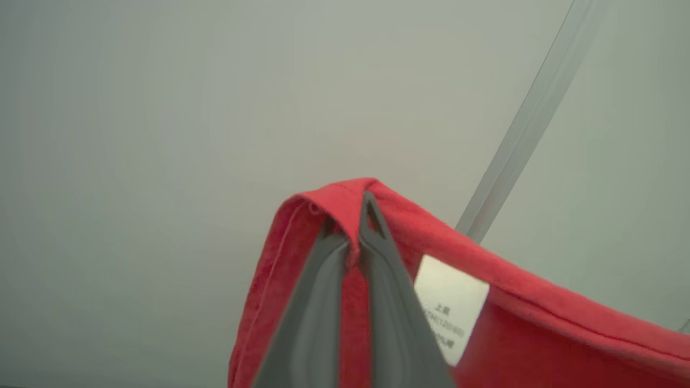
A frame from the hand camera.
1. Depth to the point at x=227, y=223, please.
34.8 cm
2. Estimate the distance between the camera and the point at x=411, y=140.
35.2 cm
3. Would you say the point at x=594, y=192 sits under 100 cm away from the camera?
yes
4. So how far away from us is the point at x=418, y=55 in this picture?
31.4 cm
5. camera to the point at x=281, y=15 distance pls
27.6 cm
6. Checking: how far is the point at x=632, y=307 from my camera right now?
59.7 cm
7. Range to the point at x=224, y=120?
30.3 cm
8. What distance separates the point at x=227, y=223 from the point at x=411, y=140?
26.9 cm
